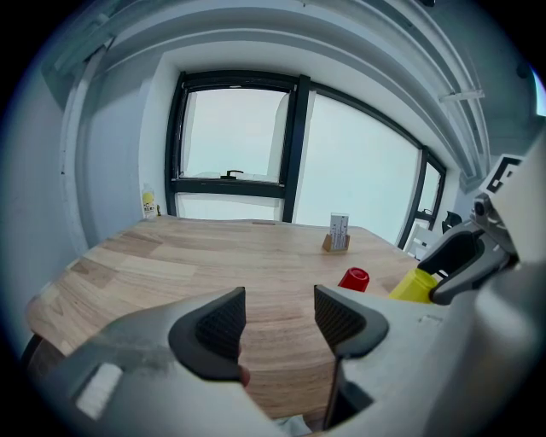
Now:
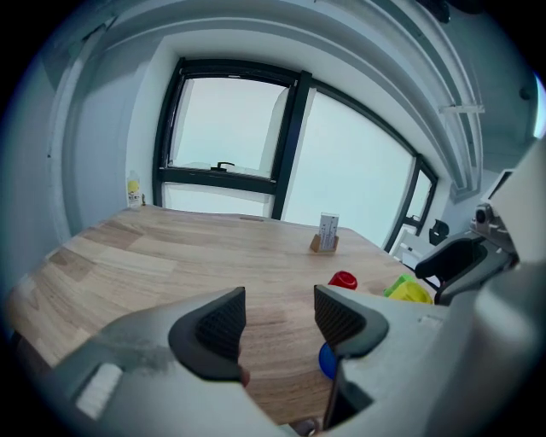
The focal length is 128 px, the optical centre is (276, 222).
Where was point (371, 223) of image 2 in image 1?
[382, 220]
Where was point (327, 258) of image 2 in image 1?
[339, 256]
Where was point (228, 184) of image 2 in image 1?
[238, 191]
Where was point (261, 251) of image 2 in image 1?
[275, 253]
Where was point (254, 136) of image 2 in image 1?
[260, 143]
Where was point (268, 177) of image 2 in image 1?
[276, 181]
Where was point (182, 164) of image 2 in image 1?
[193, 174]
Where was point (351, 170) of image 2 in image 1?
[357, 168]
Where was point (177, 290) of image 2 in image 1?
[199, 292]
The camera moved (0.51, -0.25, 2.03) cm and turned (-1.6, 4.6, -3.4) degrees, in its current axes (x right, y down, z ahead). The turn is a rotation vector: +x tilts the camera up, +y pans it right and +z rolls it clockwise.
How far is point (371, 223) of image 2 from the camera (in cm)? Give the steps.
In image 1: (382, 220)
Lens distortion: too large to triangulate
Estimated depth ≈ 128.3 cm
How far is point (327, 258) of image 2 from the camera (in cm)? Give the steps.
In image 1: (339, 256)
Lens distortion: small
With the camera's turn undone = (339, 256) rotated by (1.6, -4.6, 3.4) degrees = (324, 254)
Parallax in y = 254 − 258 = -4 px, too small to triangulate
Estimated depth ≈ 42.3 cm
